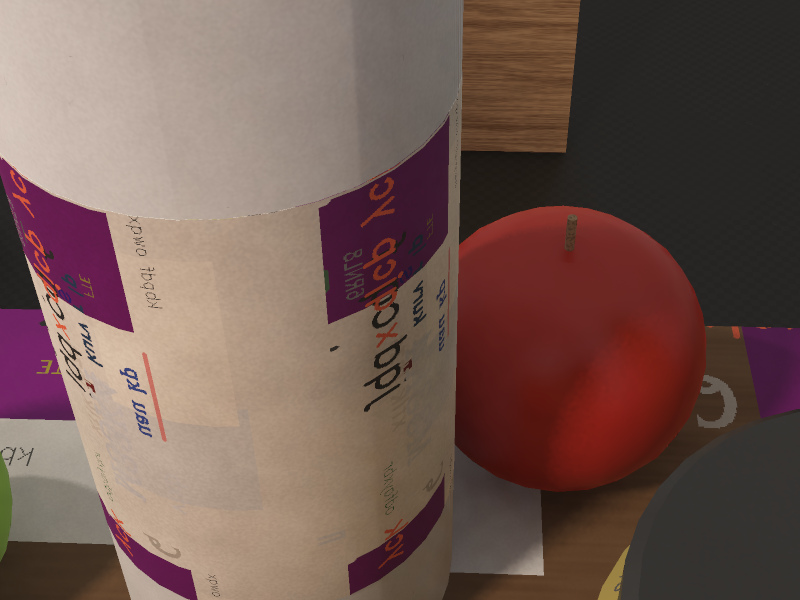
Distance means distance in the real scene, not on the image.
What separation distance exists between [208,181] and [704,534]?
9.1 cm

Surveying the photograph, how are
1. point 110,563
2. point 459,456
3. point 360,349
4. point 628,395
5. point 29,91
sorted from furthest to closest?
point 459,456
point 110,563
point 628,395
point 360,349
point 29,91

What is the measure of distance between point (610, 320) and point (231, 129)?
0.471 ft

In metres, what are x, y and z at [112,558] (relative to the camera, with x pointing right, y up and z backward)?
(-0.078, -0.071, -0.334)

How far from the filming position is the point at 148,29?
17.2 cm

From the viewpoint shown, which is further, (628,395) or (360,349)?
(628,395)

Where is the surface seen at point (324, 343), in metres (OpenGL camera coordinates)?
(-0.014, -0.008, -0.221)

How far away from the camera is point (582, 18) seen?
2001mm

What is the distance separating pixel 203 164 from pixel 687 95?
173.7cm

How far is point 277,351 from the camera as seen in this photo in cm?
21.8

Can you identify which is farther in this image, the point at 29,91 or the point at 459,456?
the point at 459,456

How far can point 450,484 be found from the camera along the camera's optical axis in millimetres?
298

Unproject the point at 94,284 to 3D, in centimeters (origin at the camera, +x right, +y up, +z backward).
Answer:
(-5.3, 0.3, -21.3)

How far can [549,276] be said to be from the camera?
0.307 meters

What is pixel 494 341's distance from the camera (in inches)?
12.01

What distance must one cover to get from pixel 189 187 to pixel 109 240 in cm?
2.0

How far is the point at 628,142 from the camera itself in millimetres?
1756

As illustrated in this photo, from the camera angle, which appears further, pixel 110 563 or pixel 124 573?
pixel 110 563

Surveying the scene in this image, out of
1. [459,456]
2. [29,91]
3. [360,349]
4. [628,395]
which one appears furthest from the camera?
[459,456]

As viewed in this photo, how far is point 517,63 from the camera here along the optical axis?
64.48 inches

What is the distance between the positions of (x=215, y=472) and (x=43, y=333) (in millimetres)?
177

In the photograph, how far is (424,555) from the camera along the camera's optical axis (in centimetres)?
29.3

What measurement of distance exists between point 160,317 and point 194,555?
7.3 cm
